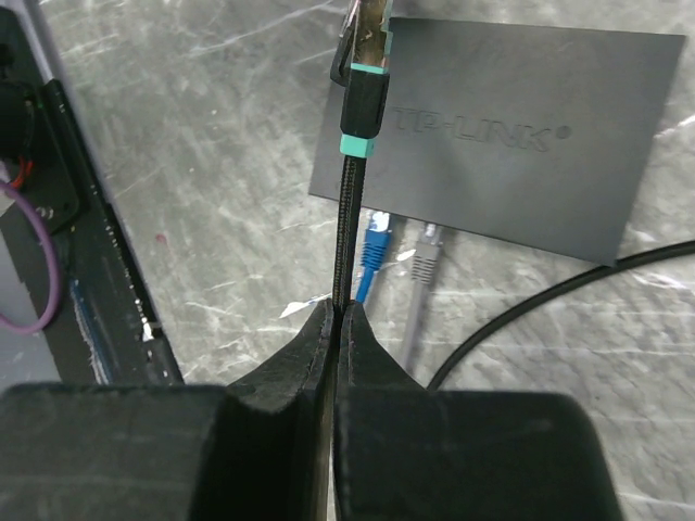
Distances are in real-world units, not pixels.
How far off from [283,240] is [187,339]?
11.4 cm

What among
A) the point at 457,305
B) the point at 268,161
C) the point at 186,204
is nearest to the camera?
the point at 457,305

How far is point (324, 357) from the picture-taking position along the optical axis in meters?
0.09

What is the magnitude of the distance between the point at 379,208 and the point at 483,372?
4.27 inches

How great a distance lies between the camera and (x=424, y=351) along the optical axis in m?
0.25

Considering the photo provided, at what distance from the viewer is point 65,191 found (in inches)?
13.73

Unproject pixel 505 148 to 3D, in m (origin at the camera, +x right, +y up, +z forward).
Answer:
(0.071, 0.052, 0.203)

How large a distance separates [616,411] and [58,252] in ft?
1.40

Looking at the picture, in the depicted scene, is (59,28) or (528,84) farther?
(59,28)

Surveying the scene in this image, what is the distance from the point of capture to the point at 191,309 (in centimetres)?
31.7

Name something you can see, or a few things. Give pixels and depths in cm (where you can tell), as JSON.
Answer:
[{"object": "cable", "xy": [348, 216]}, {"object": "plug", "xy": [364, 92], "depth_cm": 10.2}, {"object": "switch", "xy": [510, 119], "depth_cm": 20.1}]

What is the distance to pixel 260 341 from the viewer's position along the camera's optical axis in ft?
0.97

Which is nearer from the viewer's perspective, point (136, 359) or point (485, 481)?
point (485, 481)

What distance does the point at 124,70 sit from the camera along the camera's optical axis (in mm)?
329

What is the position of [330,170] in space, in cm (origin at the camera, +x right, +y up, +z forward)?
(-1.4, 4.9, 23.8)

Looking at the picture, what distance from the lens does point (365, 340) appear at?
10.4 cm

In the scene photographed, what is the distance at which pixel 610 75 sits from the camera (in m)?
0.18

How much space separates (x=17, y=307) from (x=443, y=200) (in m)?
0.41
